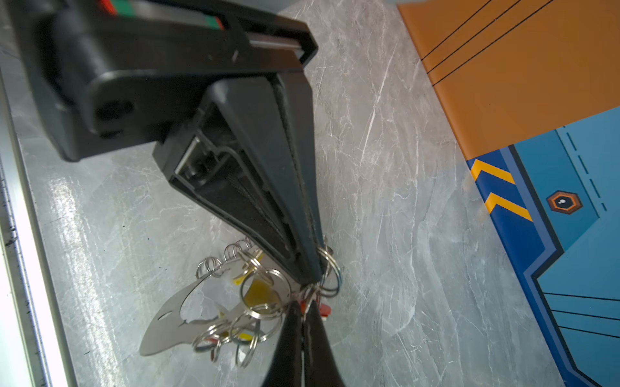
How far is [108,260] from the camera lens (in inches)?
8.09

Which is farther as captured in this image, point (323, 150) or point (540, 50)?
point (540, 50)

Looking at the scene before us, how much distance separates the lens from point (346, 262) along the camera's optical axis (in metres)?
0.313

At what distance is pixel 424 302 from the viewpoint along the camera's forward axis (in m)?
0.358

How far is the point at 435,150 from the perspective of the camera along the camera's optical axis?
478 mm

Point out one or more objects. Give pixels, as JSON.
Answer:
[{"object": "flat shark-shaped metal plate", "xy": [168, 322]}]

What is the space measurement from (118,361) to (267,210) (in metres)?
0.229

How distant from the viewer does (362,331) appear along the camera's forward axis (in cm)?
29.8

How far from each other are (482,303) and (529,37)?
486 millimetres

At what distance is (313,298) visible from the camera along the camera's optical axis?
95 millimetres

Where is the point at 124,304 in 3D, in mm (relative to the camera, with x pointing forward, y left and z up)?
(203, 166, -103)

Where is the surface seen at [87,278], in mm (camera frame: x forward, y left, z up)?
(196, 194, -78)

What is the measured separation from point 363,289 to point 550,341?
1.814ft

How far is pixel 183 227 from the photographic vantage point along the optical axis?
23.8 centimetres

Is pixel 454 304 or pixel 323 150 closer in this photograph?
pixel 323 150

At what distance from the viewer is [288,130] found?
0.081 meters

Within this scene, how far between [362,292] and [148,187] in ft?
0.984

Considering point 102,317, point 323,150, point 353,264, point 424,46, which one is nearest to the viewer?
point 102,317
